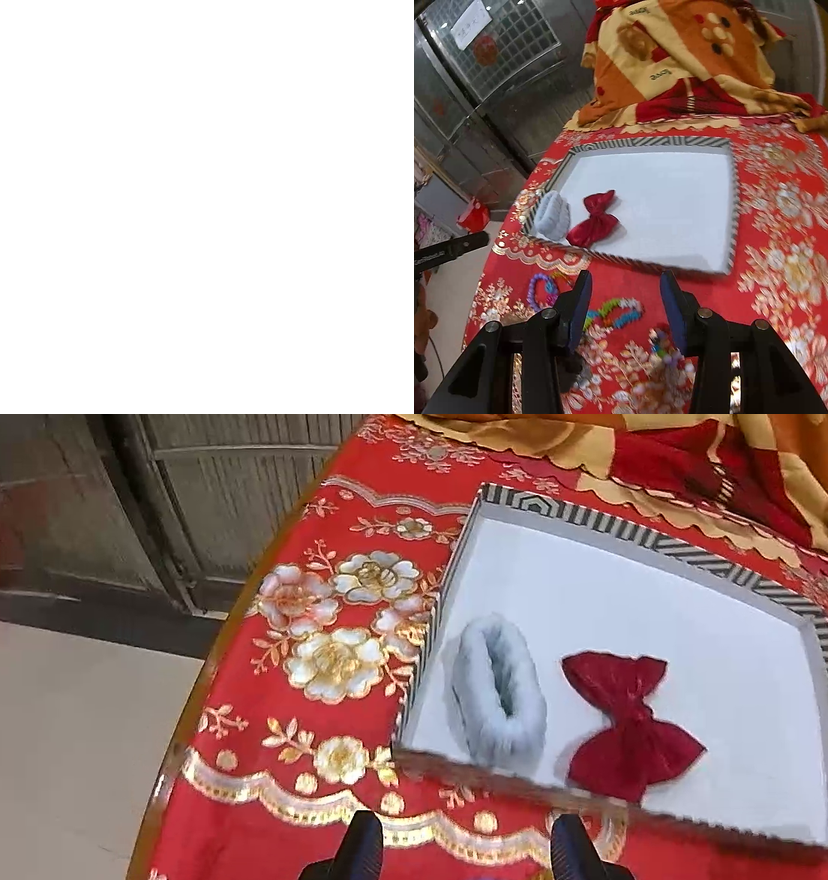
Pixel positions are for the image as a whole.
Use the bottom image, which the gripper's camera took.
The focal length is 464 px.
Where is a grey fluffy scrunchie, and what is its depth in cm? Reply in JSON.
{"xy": [497, 693], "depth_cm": 23.1}
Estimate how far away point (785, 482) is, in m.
0.403
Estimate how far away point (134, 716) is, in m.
1.086
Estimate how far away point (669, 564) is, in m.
0.344
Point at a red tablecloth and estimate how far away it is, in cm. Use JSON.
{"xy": [291, 796], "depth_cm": 24.3}
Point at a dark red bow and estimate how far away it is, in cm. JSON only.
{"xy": [629, 725], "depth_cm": 26.1}
